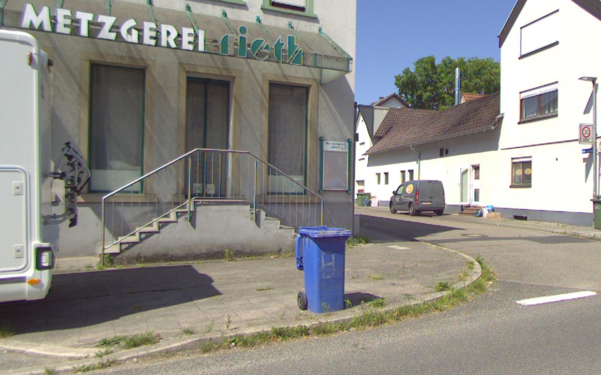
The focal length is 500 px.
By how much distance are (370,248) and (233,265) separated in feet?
10.4

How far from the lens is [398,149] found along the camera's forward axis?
113 ft

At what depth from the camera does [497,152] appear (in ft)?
73.8

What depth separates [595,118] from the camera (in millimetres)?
16709

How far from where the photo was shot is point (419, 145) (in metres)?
30.9

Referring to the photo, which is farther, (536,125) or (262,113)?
(536,125)

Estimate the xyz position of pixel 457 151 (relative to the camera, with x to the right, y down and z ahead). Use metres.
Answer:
(8.42, -1.84, 25.96)

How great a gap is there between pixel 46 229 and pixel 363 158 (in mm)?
36292

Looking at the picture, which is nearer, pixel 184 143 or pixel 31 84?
pixel 31 84

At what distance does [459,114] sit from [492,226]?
42.0 ft

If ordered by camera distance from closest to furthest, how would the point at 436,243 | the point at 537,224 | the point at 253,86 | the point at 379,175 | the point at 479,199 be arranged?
the point at 253,86 → the point at 436,243 → the point at 537,224 → the point at 479,199 → the point at 379,175

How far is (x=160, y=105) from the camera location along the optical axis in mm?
10061

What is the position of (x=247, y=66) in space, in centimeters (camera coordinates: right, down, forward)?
(-109, -246, 1068)

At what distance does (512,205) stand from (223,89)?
15.3 m

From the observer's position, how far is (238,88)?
10.6 m

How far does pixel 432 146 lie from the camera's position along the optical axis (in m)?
29.1

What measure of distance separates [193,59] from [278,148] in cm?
255

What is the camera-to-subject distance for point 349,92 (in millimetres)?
11584

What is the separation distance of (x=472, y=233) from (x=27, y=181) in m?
11.6

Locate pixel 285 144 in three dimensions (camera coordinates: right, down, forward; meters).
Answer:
(-0.34, -0.94, 11.38)

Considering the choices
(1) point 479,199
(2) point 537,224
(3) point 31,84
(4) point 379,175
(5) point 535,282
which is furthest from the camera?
(4) point 379,175

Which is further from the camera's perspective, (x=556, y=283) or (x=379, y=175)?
(x=379, y=175)

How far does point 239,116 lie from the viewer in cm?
1061
